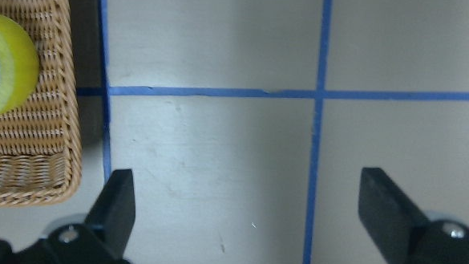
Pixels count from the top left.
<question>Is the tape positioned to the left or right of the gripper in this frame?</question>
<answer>left</answer>
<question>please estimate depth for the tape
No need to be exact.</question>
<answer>approximately 14 in</answer>
